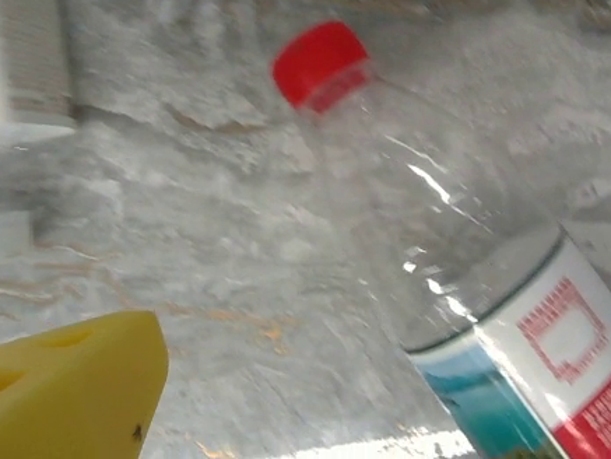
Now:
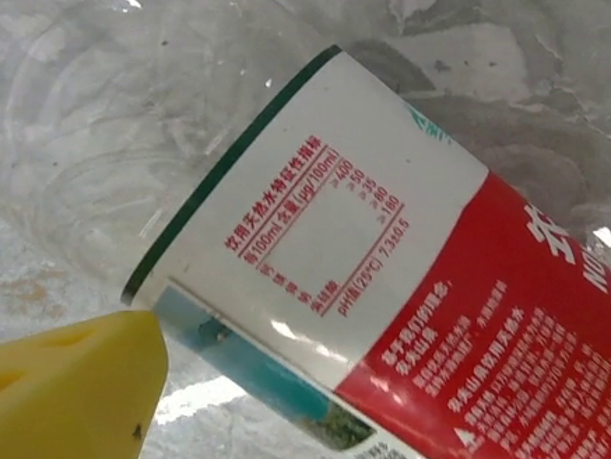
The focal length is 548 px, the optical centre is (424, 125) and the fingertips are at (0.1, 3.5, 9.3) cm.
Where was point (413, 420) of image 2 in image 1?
out of view
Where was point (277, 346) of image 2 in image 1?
[530, 396]
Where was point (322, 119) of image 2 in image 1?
[567, 269]
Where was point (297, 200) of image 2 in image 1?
[557, 310]
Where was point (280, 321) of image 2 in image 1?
[536, 381]
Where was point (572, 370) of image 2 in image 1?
out of view
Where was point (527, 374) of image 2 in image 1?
out of view
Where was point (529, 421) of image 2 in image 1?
out of view
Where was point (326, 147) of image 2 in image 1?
[573, 286]
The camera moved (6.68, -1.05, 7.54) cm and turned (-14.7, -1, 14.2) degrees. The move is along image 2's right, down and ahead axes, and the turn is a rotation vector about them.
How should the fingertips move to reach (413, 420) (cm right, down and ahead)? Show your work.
In image 1: out of view, so can't triangulate
Depth ≈ 8.8 cm
Right of the camera = (x - centre x) · depth / focal length = (413 - 424) · 8.8 / 548 = -0.2 cm
Down from the camera = (y - centre y) · depth / focal length = (420 - 125) · 8.8 / 548 = 4.7 cm
From the fingertips = (right, down, depth) - fingertips = (-0.2, 4.7, 8.8) - (0.1, 3.5, 9.3) = (-0.3, 1.2, -0.5) cm
Between the fingers? yes
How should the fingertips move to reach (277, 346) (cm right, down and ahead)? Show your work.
In image 1: (530, 396)
Lens distortion: small
With the camera's turn undone = (530, 396) rotated by (14.7, 1, -14.2) degrees = (573, 208)
Parallax in x = 573 - 277 = 296 px
Pixels from centre = 573 - 424 = 149 px
Depth = (focal length · move right - pixels from centre · move ahead) / parallax = (548 · 6.68 - 149 · 7.54) / 296 = (3660.64 - 1123.46) / 296 = 2537.18 / 296 = 8.6 cm
Right of the camera = (x - centre x) · depth / focal length = (277 - 424) · 8.6 / 548 = -2.3 cm
Down from the camera = (y - centre y) · depth / focal length = (346 - 125) · 8.6 / 548 = 3.5 cm
From the fingertips = (right, down, depth) - fingertips = (-2.3, 3.5, 8.6) - (0.1, 3.5, 9.3) = (-2.4, 0.0, -0.7) cm
Between the fingers? maybe
